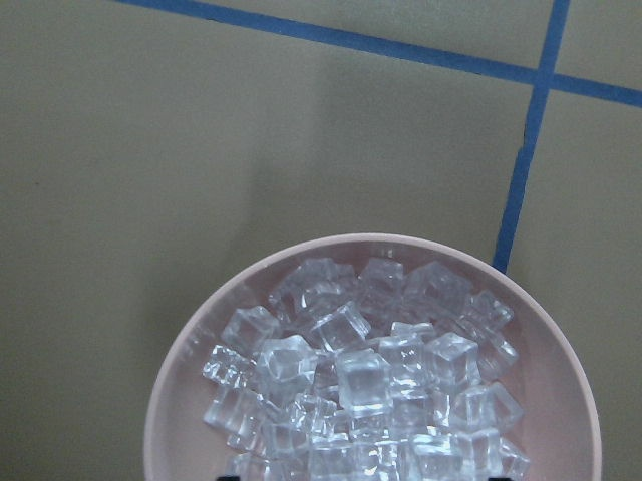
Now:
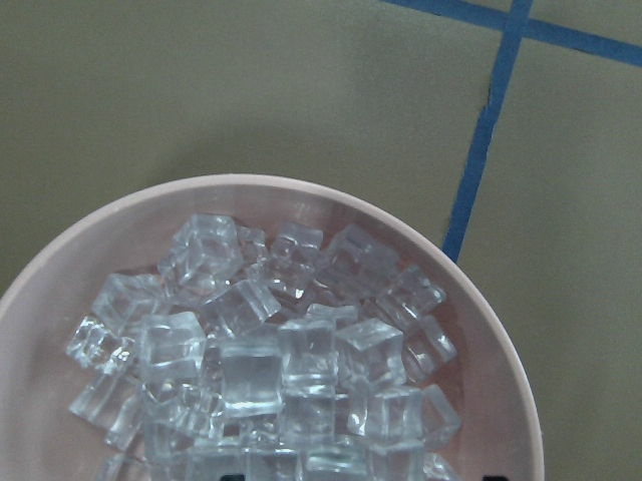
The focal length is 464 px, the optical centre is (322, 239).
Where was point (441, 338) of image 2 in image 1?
[503, 344]
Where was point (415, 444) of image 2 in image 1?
[491, 430]
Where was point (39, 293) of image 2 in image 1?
[198, 329]
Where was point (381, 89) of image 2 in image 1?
[433, 138]
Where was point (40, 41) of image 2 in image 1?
[142, 110]
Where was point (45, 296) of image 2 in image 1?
[201, 331]
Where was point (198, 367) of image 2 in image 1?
[310, 379]
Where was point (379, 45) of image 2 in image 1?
[430, 101]
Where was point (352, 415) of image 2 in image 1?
[436, 411]
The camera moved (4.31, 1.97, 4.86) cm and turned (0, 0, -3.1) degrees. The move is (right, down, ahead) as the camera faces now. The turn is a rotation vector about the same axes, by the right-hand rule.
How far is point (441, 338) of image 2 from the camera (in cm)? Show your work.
Same point in image 1: (503, 344)
Lens distortion: small
Without the rotation = (503, 344) rotated by (0, 0, 3.1) degrees = (497, 354)
Shift in x = 497 - 441 = 56 px
Pixels from centre = 497 - 322 = 175 px
Depth = (focal length * move right - pixels from centre * move ahead) / shift = (464 * 4.31 - 175 * 4.86) / 56 = (1999.84 - 850.5) / 56 = 1149.34 / 56 = 20.5 cm
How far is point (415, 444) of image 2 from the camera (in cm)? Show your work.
Same point in image 1: (491, 430)
Lens distortion: small
Without the rotation = (491, 430) rotated by (0, 0, 3.1) degrees = (480, 439)
Shift in x = 480 - 415 = 65 px
Pixels from centre = 480 - 322 = 158 px
Depth = (focal length * move right - pixels from centre * move ahead) / shift = (464 * 4.31 - 158 * 4.86) / 65 = (1999.84 - 767.88) / 65 = 1231.96 / 65 = 19.0 cm
